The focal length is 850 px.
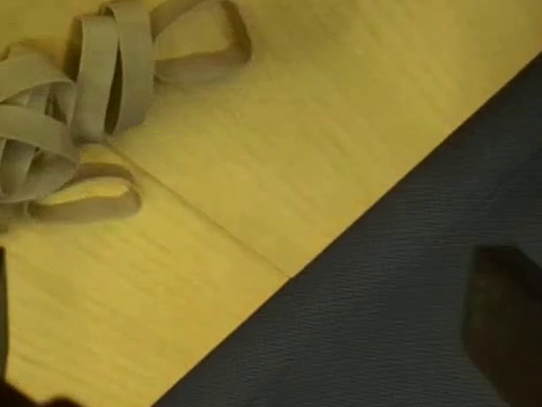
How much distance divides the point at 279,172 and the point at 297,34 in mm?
71

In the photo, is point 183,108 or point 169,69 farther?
point 183,108

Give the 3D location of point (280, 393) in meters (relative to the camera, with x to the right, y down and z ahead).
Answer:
(0.004, 0.107, 0.491)

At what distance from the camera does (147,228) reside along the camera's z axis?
0.38 m

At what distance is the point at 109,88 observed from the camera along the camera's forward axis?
0.976 feet

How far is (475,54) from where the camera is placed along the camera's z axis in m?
0.42

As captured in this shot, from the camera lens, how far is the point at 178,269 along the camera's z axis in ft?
1.32

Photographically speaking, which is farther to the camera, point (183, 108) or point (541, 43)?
point (541, 43)

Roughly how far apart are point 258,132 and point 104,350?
5.26 inches

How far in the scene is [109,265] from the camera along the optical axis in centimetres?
37.6

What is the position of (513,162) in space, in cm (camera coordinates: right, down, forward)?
(12.1, -2.1, 47.3)

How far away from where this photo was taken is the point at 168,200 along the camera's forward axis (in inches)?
14.60

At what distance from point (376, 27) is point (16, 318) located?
0.656 ft

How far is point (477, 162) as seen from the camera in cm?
46.5

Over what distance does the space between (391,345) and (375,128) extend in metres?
0.13

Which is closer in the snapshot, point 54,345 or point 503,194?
point 54,345

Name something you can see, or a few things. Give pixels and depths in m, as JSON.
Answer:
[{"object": "table", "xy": [346, 51], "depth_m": 0.371}]

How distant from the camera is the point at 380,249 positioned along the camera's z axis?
0.47 m
